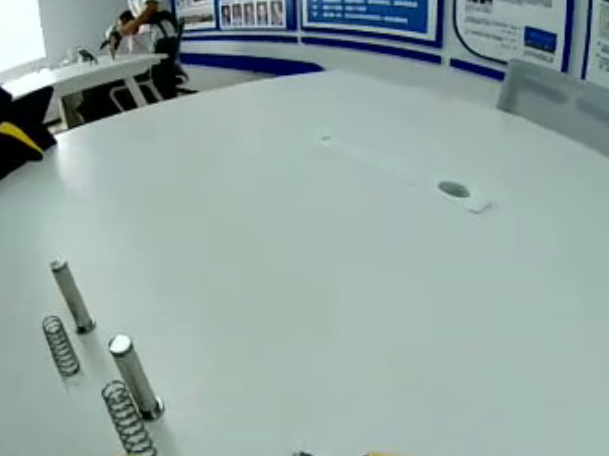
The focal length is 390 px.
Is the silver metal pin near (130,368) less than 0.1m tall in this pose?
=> yes
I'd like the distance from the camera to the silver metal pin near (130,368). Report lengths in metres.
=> 0.176m
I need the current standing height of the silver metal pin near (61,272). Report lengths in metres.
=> 0.056m
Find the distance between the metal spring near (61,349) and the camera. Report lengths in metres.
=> 0.237m
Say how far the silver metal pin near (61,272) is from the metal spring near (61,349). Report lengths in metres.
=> 0.054m
